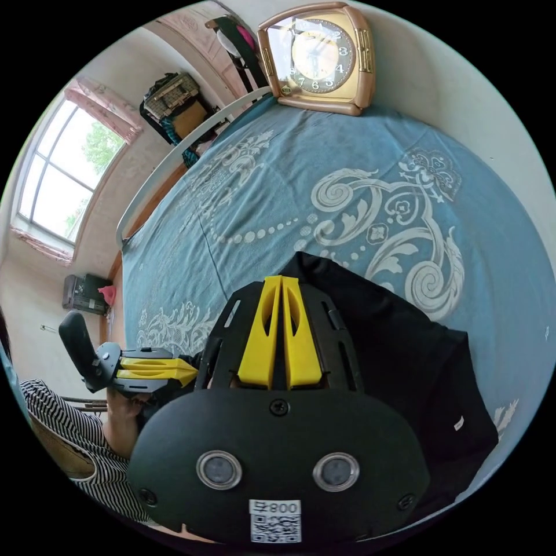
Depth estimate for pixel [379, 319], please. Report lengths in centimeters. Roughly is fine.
It's 17 centimeters away.
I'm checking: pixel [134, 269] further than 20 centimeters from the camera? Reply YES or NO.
YES.
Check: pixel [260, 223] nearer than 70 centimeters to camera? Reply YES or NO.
YES.
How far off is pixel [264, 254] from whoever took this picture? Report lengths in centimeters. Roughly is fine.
Close to 27 centimeters.
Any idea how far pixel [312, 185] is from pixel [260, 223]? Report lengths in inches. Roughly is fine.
Best guess: 5 inches.
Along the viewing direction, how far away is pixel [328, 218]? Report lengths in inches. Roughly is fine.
It's 9 inches away.
